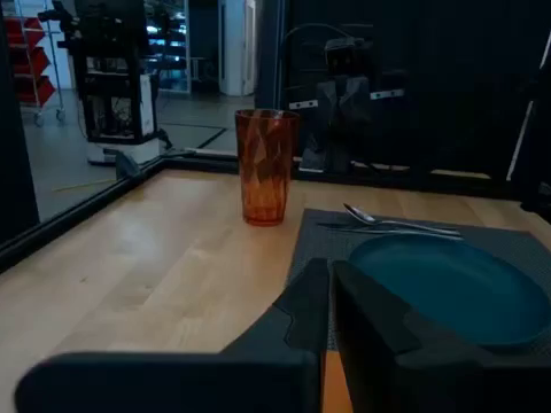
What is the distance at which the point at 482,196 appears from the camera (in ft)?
2.36

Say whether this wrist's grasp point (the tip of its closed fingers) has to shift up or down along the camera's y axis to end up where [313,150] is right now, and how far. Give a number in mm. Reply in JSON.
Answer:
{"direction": "up", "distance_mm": 136}

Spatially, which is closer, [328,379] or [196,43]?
[328,379]

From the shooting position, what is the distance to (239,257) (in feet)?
1.53

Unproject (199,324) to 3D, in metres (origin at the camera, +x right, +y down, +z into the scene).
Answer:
(-0.071, 0.110, 0.351)

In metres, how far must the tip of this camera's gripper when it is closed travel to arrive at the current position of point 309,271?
0.02

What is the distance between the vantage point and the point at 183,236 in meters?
0.52

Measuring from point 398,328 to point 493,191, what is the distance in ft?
2.56

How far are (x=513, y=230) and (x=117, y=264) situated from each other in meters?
0.59

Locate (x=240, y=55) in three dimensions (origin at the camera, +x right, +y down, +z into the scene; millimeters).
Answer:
(-435, -1888, 4684)

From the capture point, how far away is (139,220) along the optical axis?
0.56 metres

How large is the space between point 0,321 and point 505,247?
610mm

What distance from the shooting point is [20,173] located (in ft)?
5.43

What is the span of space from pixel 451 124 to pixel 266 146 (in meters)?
0.58

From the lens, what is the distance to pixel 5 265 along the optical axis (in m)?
0.43

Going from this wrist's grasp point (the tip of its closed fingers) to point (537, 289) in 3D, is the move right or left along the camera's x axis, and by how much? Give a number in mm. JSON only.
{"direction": "right", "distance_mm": 256}

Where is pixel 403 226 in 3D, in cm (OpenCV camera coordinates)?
(19.5, 3.1, 55.7)

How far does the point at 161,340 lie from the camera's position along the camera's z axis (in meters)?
0.33

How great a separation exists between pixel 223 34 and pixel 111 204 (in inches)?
179.06

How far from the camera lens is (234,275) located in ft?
1.40

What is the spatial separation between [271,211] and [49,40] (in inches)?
175.87

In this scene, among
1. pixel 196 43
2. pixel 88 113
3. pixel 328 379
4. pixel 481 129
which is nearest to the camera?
pixel 328 379

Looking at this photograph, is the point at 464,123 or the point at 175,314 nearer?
the point at 175,314

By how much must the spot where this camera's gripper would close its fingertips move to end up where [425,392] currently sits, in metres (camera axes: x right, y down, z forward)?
(0.004, 0.004, -0.062)

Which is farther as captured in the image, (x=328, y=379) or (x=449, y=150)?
(x=449, y=150)

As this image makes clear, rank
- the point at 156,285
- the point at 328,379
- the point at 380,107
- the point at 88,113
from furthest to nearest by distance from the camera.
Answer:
1. the point at 88,113
2. the point at 380,107
3. the point at 156,285
4. the point at 328,379

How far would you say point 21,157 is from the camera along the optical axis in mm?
1623
